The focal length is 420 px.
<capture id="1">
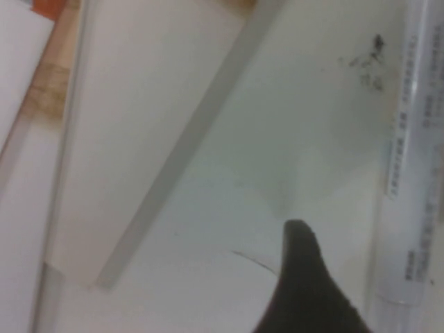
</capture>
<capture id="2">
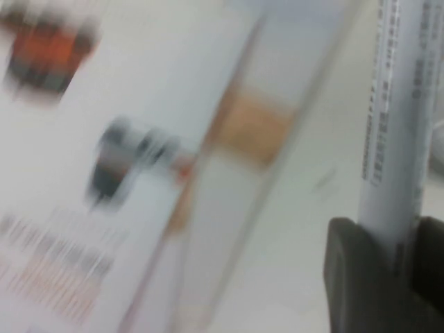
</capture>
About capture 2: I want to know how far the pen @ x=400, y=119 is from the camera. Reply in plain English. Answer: Roughly 100 millimeters from the viewpoint.
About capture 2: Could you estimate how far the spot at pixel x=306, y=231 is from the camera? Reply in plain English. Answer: 278 millimeters.
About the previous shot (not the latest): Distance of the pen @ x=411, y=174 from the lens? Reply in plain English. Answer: It's 124 millimeters away.
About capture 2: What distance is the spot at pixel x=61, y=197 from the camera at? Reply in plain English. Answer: About 288 millimeters.
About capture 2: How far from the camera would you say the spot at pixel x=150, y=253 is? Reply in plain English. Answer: I'd estimate 275 millimeters.
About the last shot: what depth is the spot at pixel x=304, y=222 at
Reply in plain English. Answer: Maybe 280 millimeters.
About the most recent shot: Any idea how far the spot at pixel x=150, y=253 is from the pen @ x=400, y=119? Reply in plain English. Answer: They're about 206 millimeters apart.
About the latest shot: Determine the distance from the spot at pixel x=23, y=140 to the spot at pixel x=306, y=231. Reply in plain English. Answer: Straight line: 206 millimeters.
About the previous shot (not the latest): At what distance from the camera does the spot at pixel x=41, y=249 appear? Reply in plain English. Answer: Approximately 146 millimeters.
